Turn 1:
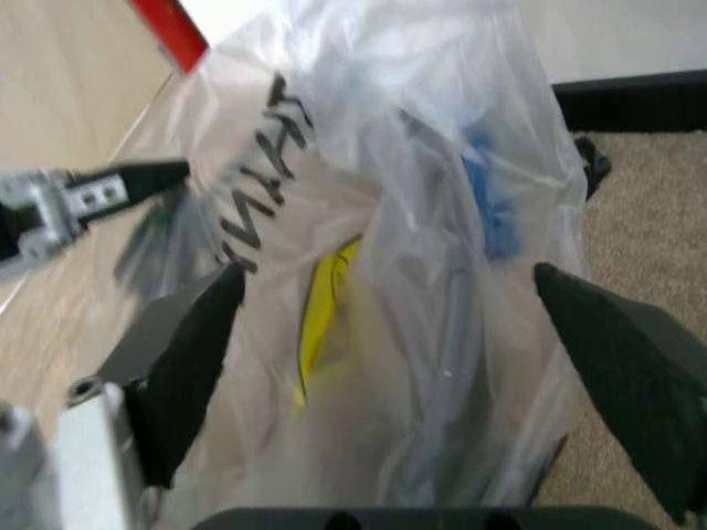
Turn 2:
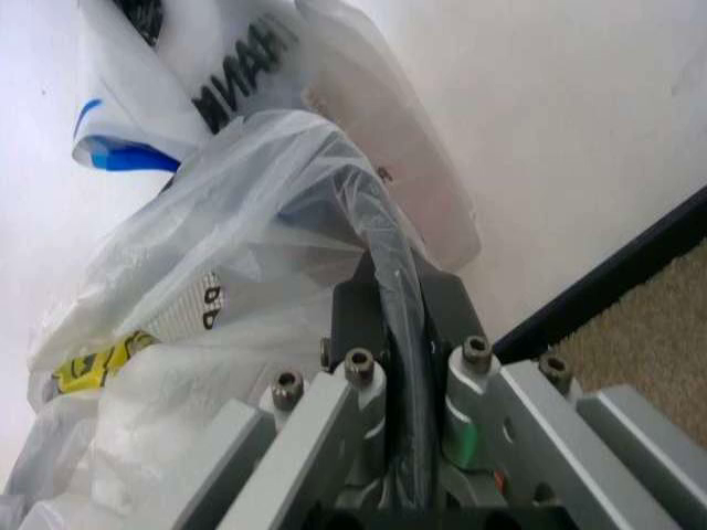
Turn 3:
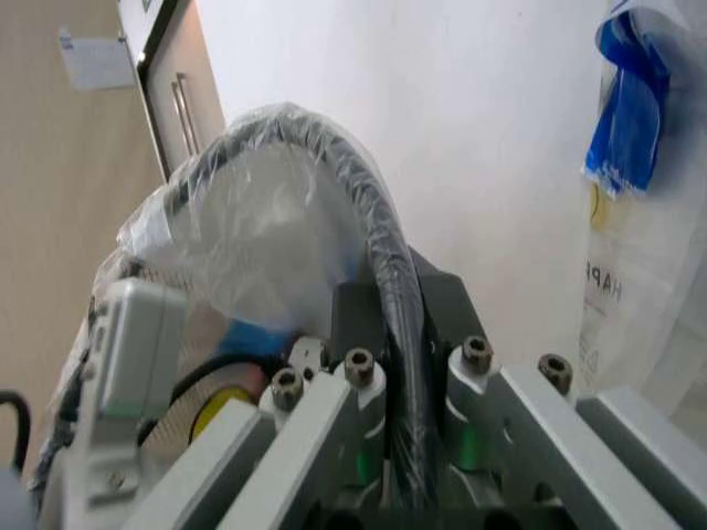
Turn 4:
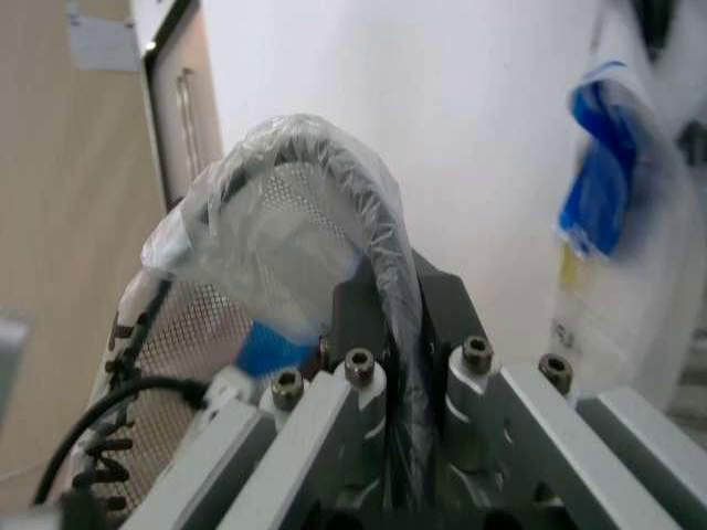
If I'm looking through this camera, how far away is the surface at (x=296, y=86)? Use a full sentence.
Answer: Looking through the camera, the surface at (x=296, y=86) is about 675 mm away.
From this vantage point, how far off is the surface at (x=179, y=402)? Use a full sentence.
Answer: From the lens, the surface at (x=179, y=402) is about 205 mm away.
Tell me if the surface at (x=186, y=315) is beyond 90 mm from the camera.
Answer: yes
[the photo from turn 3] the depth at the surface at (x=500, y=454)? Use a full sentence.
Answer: The surface at (x=500, y=454) lies at roughly 84 mm from the camera.
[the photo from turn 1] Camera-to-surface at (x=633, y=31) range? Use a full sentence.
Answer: The distance between the lens and the surface at (x=633, y=31) is 329 mm.
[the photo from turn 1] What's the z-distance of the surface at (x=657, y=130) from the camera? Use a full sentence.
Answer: The distance between the lens and the surface at (x=657, y=130) is 367 mm.
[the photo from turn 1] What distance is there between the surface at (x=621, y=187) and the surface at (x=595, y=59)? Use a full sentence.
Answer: The segment joining the surface at (x=621, y=187) and the surface at (x=595, y=59) has a length of 102 mm.
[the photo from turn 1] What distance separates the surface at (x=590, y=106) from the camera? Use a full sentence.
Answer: The photo places the surface at (x=590, y=106) at a depth of 393 mm.
